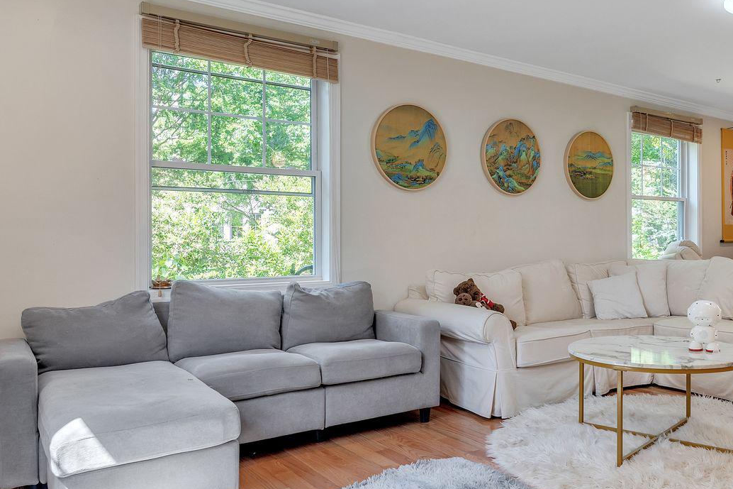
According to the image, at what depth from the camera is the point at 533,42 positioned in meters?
4.45

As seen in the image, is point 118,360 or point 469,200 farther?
point 469,200

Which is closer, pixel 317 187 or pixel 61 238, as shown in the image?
pixel 61 238

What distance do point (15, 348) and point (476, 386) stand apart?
226 centimetres

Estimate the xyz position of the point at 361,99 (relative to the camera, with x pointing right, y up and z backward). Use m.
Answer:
(0.00, 0.95, -4.41)

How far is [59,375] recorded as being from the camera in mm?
3231

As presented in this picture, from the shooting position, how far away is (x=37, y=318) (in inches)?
133

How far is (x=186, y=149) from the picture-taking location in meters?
4.01

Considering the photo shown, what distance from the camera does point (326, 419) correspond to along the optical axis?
3.54m

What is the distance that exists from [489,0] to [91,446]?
2.87 m

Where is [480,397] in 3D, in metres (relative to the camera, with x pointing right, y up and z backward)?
(0.69, -0.90, -3.89)

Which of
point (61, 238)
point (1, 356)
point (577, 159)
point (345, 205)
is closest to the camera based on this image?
point (1, 356)

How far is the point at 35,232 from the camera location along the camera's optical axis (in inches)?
142

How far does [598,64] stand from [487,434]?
303 cm

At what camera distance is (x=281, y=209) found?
4284 mm

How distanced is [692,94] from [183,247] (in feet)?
15.1

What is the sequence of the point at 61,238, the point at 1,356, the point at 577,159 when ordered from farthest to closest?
the point at 577,159, the point at 61,238, the point at 1,356

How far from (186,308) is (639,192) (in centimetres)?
420

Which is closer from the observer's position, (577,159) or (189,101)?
(189,101)

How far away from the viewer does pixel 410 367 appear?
377 centimetres

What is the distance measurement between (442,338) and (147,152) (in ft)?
6.47

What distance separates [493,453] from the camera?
3.20 meters

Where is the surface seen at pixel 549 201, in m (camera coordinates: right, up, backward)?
(1.52, 0.35, -5.31)
